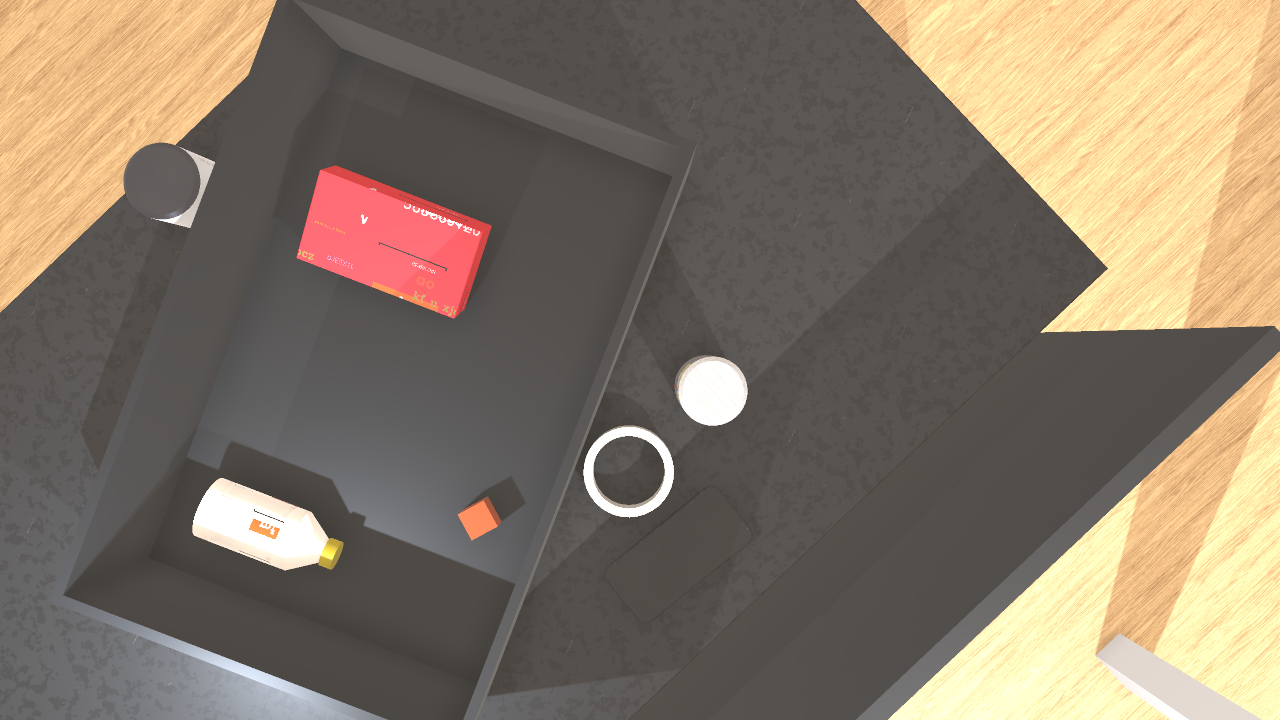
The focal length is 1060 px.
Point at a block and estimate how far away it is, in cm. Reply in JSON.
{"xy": [479, 518], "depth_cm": 110.0}
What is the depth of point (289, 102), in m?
1.043
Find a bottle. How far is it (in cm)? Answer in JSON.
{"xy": [263, 527], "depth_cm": 106.8}
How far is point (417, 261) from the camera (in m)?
1.076
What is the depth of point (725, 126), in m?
1.127
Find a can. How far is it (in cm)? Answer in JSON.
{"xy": [167, 182], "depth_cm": 101.8}
